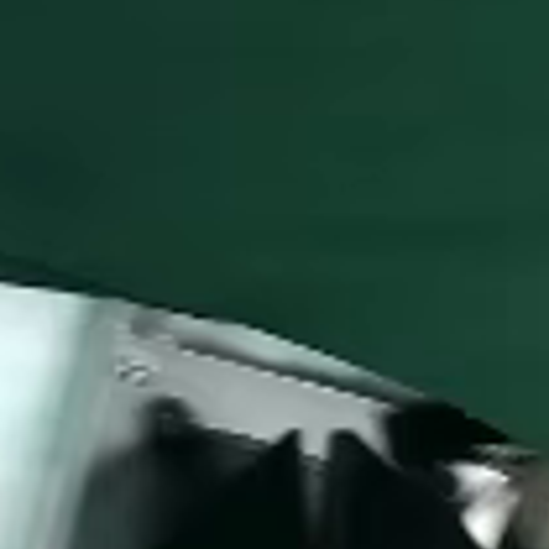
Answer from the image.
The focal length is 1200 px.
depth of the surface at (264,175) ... 36.7 centimeters
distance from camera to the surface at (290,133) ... 36.3 centimeters
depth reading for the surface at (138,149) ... 35.9 centimeters
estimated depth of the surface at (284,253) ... 37.9 centimeters
